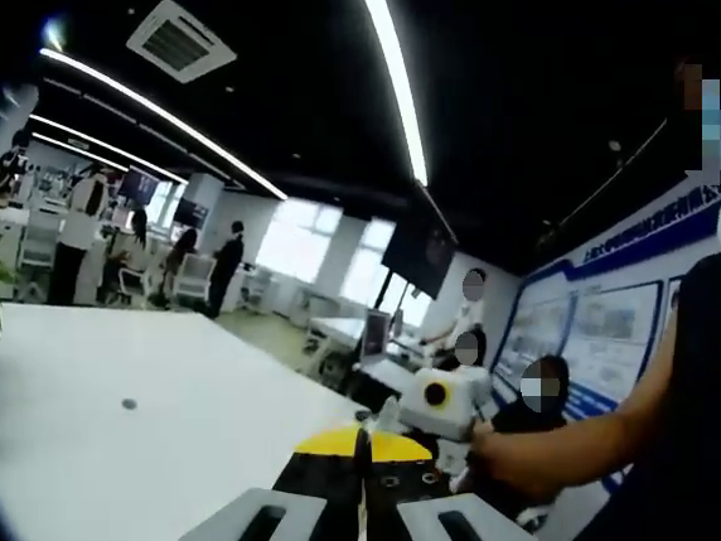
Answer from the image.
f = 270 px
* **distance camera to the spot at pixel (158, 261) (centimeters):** 273
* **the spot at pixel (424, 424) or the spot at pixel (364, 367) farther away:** spot at pixel (364, 367)
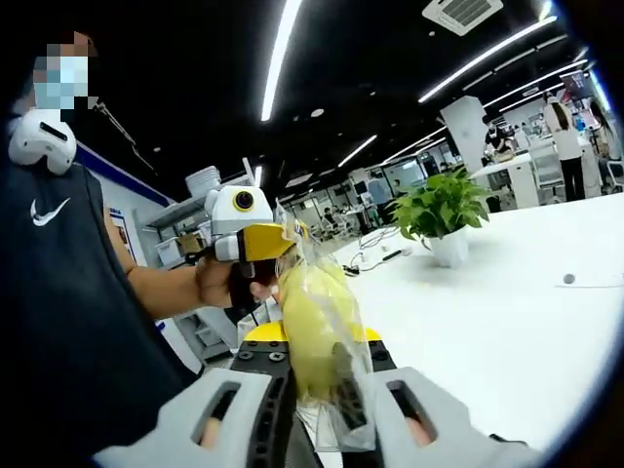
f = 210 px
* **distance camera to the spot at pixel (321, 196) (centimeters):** 604
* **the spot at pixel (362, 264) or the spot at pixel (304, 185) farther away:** spot at pixel (304, 185)
